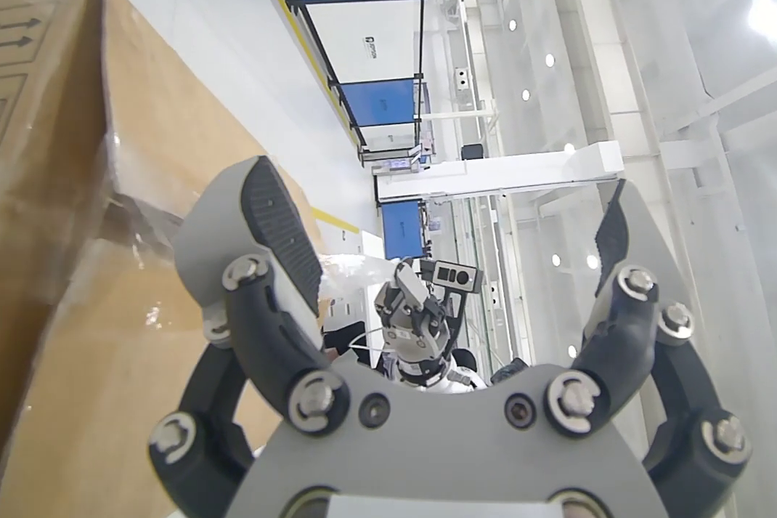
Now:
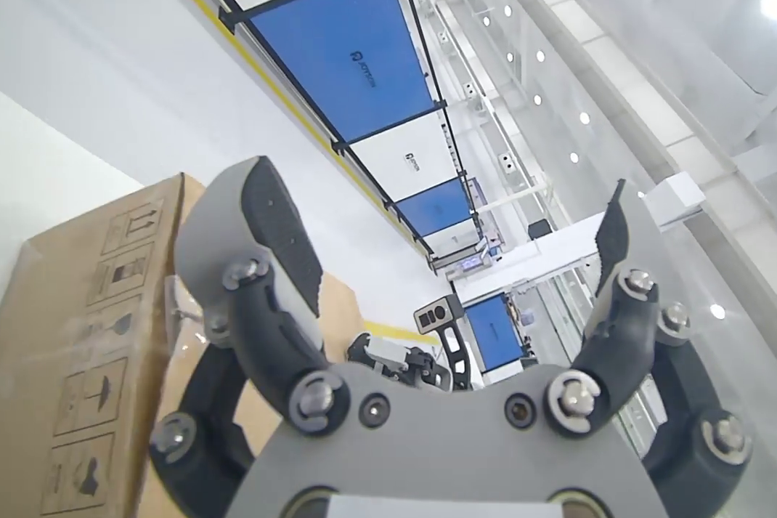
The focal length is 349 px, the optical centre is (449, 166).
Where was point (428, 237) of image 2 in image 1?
[364, 129]
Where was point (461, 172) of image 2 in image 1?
[418, 74]
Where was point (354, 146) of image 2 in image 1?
[310, 7]
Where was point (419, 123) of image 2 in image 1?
[390, 7]
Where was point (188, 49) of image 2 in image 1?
out of view
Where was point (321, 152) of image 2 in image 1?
[271, 1]
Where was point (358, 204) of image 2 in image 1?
[300, 75]
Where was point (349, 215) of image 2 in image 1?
[288, 84]
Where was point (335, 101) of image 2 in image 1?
out of view
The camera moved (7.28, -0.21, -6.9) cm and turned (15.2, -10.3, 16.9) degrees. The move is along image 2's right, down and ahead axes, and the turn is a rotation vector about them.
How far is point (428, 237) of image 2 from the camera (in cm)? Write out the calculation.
Match in image 1: (364, 129)
Lens distortion: small
With the camera's turn undone = (364, 129) rotated by (-15.2, 10.3, -16.9) degrees = (434, 238)
Shift in x = 434 − 428 = 6 px, too small to triangulate
Depth by eye ≈ 559.4 cm
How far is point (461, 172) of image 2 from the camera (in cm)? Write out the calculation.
Match in image 1: (418, 74)
Lens distortion: small
With the camera's turn undone = (418, 74) rotated by (-15.2, 10.3, -16.9) degrees = (469, 171)
Shift in x = 469 − 461 = 8 px, too small to triangulate
Depth by eye ≈ 437.1 cm
